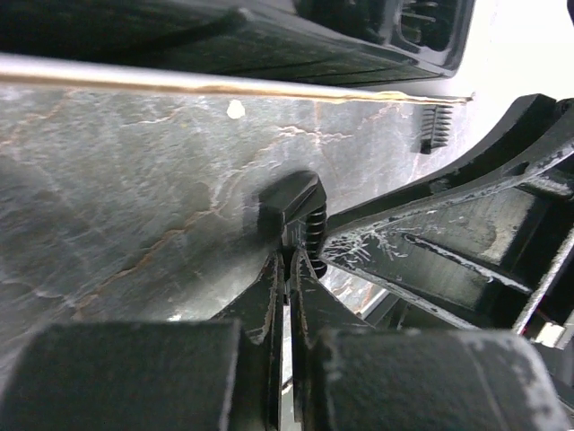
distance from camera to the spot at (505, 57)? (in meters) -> 0.473m
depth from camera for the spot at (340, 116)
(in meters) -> 0.184m
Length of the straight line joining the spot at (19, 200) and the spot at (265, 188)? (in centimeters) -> 8.7cm
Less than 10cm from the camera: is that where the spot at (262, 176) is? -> No
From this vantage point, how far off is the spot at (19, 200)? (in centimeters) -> 7.8cm
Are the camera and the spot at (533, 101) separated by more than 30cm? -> No
